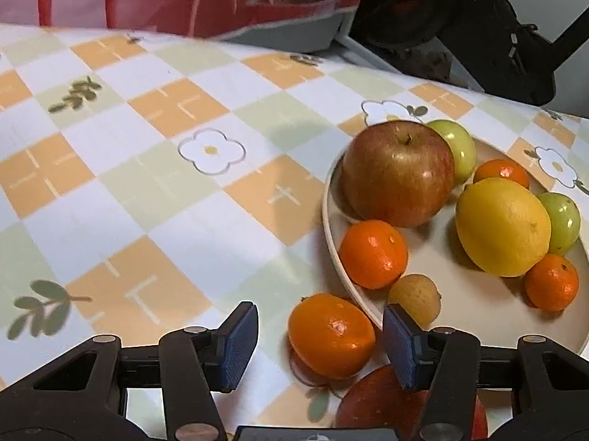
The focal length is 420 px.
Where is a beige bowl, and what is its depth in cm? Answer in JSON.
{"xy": [486, 306], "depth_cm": 23.5}
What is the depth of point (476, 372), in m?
0.080
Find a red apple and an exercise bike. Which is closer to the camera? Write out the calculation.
Red apple: at (396, 178), depth ≈ 21.4 cm
Exercise bike: at (411, 1), depth ≈ 114.4 cm
Comparison: 21.4 < 114.4
Closer to the camera: red apple
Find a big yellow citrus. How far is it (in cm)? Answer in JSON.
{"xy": [504, 231], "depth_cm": 21.4}
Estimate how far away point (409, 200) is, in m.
0.218
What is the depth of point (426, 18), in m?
1.157
